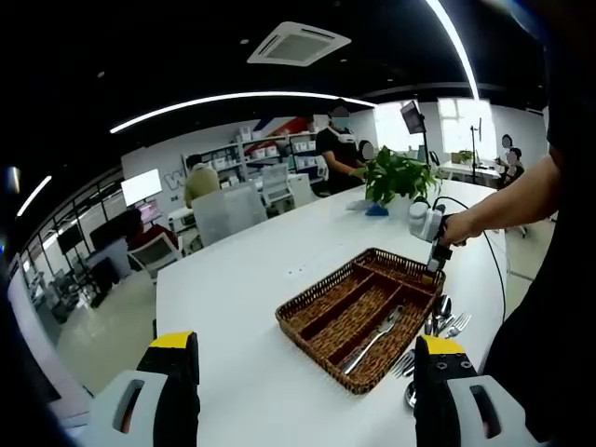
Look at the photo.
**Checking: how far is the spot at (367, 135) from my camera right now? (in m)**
About 5.27 m.

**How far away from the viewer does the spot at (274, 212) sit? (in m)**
About 3.06 m.

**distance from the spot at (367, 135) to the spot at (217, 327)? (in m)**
About 6.32 m.

